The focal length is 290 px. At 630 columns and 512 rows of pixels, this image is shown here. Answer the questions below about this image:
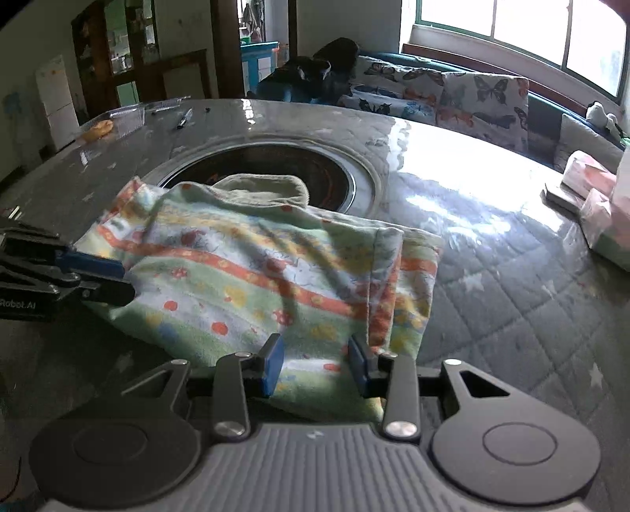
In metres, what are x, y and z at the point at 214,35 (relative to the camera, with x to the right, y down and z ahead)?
(-0.901, -2.125, 1.842)

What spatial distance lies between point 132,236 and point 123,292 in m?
0.085

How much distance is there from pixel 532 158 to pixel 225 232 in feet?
5.996

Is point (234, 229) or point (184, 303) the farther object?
point (234, 229)

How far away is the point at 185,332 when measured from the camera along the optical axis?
0.144 meters

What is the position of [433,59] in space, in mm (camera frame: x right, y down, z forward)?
(832, -1500, 1520)

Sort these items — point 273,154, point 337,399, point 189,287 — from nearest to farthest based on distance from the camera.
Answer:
point 337,399 < point 189,287 < point 273,154

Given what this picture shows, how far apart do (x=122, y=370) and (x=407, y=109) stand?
1723 mm

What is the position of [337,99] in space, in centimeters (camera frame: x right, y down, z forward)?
(13.4, -106.2, 155.4)

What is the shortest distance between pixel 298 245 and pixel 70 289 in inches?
6.16

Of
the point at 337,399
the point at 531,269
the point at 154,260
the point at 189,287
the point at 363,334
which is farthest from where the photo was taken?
the point at 531,269

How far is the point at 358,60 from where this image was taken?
1499 millimetres

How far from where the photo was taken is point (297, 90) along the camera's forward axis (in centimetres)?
131.7

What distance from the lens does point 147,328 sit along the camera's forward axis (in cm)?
14.7

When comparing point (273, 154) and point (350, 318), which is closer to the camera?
point (350, 318)

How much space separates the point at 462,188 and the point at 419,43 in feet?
7.819

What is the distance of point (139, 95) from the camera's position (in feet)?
8.085

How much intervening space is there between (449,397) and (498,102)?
188.3cm

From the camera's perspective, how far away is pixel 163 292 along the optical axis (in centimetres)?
17.3

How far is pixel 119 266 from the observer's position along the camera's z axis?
192 millimetres

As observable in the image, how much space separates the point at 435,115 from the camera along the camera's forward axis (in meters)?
1.425

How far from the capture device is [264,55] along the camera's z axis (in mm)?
2742
